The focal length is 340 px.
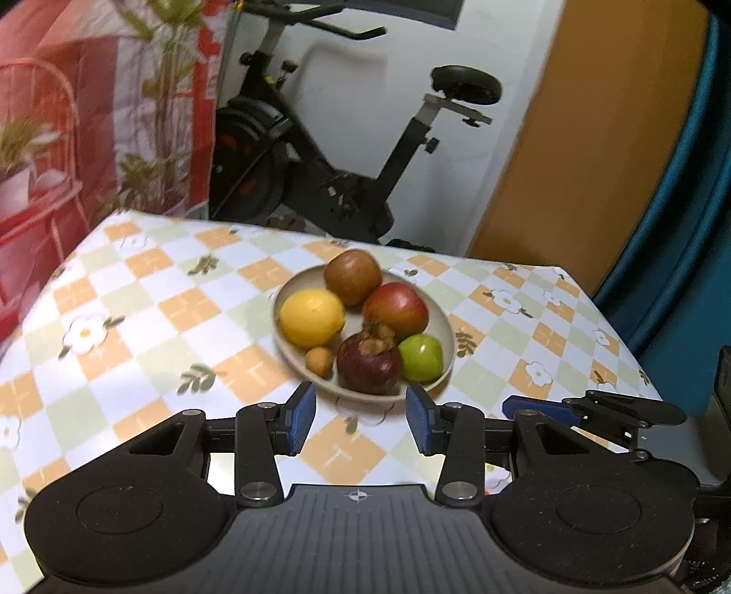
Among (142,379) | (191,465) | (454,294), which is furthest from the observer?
(454,294)

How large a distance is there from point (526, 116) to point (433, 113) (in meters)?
0.371

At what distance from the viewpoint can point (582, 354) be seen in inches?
16.87

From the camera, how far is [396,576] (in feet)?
0.127

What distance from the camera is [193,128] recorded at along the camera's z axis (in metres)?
0.845

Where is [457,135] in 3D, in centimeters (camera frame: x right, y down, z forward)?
(35.2, -62.2, 107.3)

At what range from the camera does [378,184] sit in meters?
0.999

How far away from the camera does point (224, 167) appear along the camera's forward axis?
1.087 meters

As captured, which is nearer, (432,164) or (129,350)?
(129,350)

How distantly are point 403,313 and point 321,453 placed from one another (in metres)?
0.149

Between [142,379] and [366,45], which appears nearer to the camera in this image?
[142,379]

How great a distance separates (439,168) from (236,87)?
2.937 feet

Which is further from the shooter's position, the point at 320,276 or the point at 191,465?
the point at 320,276

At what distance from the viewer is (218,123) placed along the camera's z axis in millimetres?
1001

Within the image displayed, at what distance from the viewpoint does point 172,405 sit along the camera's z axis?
0.818 ft

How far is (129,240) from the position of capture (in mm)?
393

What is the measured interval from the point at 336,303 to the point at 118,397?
0.218m

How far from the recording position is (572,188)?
0.541 metres

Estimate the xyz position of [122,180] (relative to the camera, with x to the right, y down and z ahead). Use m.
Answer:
(-0.621, -0.339, 0.695)

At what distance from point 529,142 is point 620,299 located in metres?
0.418

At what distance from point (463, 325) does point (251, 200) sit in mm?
998

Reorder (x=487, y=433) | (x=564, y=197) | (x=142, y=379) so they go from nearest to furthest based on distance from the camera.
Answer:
1. (x=487, y=433)
2. (x=142, y=379)
3. (x=564, y=197)

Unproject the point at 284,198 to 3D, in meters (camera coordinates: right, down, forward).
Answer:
(-0.266, -0.397, 1.164)
